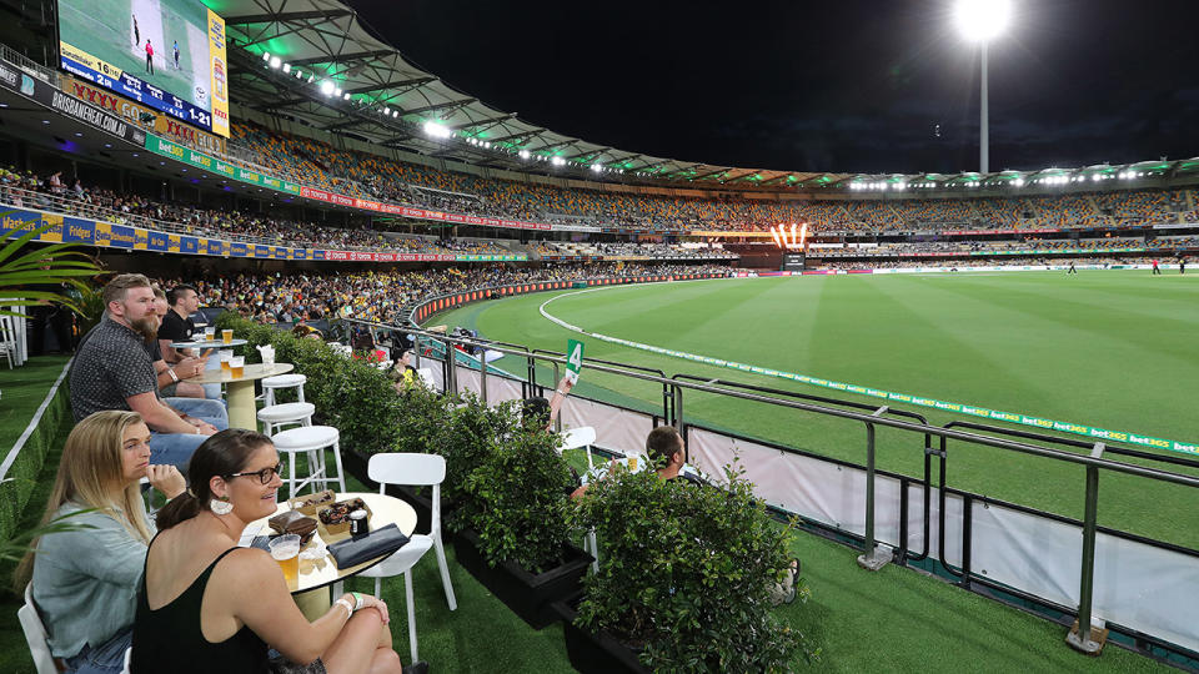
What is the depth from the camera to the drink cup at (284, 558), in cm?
241.4
